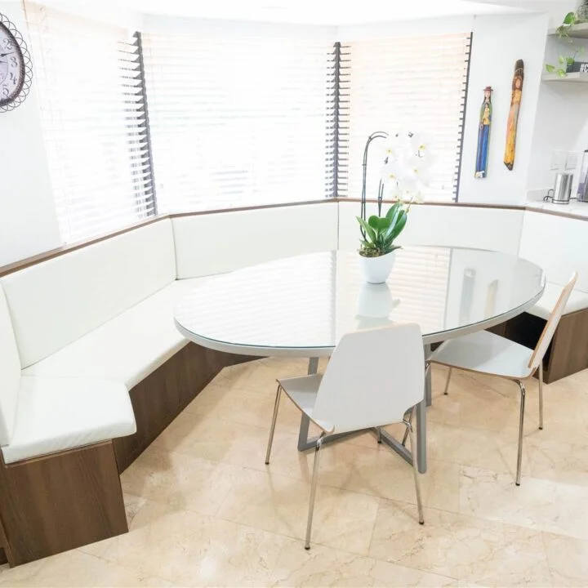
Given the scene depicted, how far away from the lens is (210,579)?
1.72m

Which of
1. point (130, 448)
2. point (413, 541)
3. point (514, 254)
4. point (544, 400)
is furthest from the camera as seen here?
point (514, 254)

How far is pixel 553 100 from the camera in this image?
11.2 ft

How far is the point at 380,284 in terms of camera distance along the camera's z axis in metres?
2.33

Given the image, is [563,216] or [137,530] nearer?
[137,530]

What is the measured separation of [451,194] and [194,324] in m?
2.67

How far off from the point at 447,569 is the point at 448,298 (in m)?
1.02

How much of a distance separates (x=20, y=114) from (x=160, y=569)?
2.05m

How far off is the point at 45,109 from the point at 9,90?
0.37 m

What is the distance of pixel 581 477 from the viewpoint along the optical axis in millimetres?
2176

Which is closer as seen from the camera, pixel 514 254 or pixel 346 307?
pixel 346 307

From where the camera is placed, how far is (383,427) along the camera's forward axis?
2482 mm

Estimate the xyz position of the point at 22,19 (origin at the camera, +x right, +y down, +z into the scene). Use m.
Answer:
(-1.26, -1.28, 2.34)

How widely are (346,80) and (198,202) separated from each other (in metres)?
1.47

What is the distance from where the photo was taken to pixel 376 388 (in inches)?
66.7

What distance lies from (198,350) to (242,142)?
5.60 ft

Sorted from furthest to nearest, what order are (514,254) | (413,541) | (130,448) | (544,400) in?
1. (514,254)
2. (544,400)
3. (130,448)
4. (413,541)

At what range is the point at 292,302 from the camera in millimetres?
2104

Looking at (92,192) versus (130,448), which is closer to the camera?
(130,448)

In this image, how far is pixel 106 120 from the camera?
121 inches

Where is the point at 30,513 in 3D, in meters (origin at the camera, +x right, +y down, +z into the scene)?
(-0.91, 0.76, 1.75)

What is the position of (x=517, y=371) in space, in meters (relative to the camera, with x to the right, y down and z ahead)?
(0.95, 0.33, 2.14)

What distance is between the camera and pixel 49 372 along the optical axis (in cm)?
216
